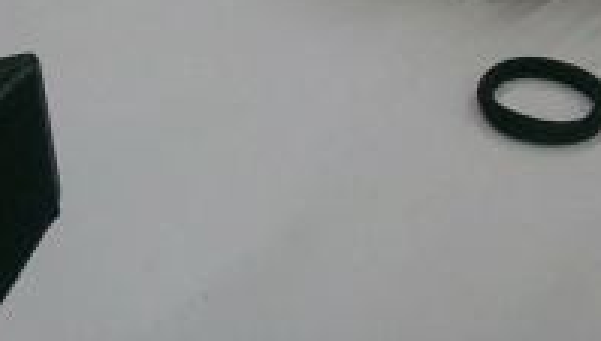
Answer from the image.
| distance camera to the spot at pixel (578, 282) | 18.7 centimeters |
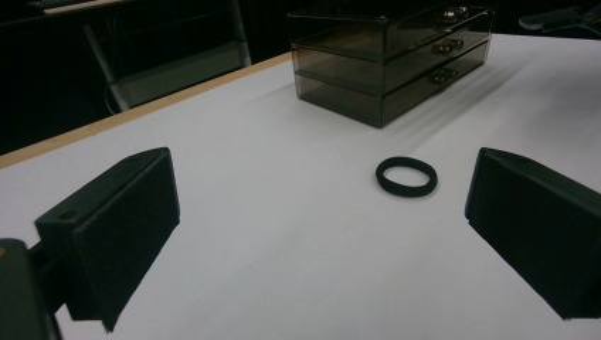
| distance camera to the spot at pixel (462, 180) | 24.2 centimeters |
